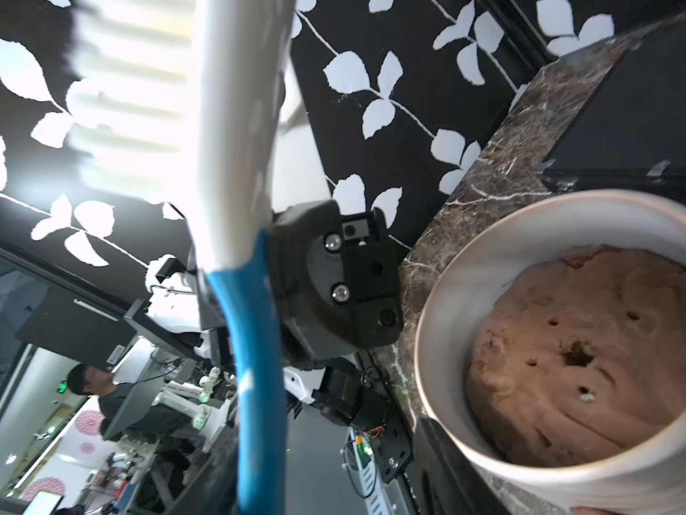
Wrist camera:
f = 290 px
the brown mass seen at (594,356) camera depth - 20.5 centimetres
camera depth of the surface at (578,337) - 21.8 centimetres
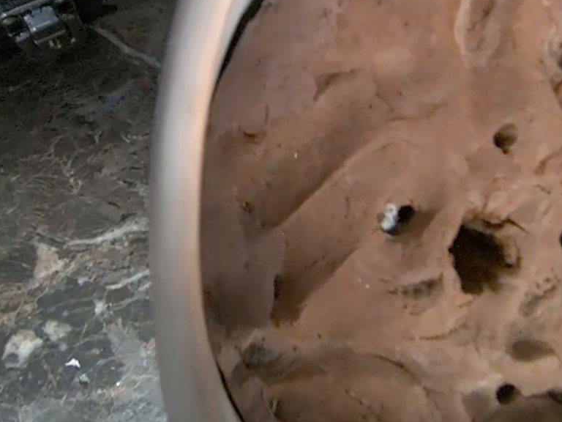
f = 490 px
the brown mass seen at (458,121) camera depth - 12.6 centimetres
camera depth of the ceramic pot seen at (170,236) - 7.0 centimetres
